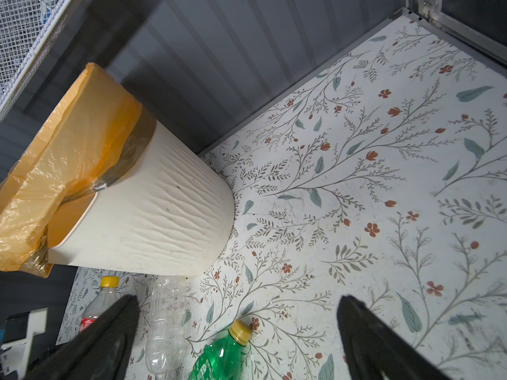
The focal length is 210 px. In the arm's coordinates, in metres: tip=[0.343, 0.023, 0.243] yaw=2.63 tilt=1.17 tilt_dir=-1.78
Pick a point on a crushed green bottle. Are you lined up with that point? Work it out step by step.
Crushed green bottle: at (218, 362)
Where the gripper would land if it went straight down: (348, 328)
Gap right in the image ≈ -0.170 m
Gap up in the image ≈ -0.032 m
Image right, in the arm's axes = (cos(yaw), sin(yaw)) = (cos(2.63), sin(2.63)) = (-0.872, 0.490)
Image up, in the arm's axes = (-sin(yaw), cos(yaw)) = (-0.490, -0.872)
Move = gap right × image right + gap up × image up = -0.170 × (-0.872, 0.490) + (-0.032) × (-0.490, -0.872) = (0.164, -0.055) m
Goal = tip + move = (0.343, 0.023) + (0.164, -0.055) = (0.507, -0.032) m
Distance to move = √(0.164² + (-0.055)²) = 0.173 m
Lined up (within 0.02 m)? 0.173 ≥ 0.02, so no
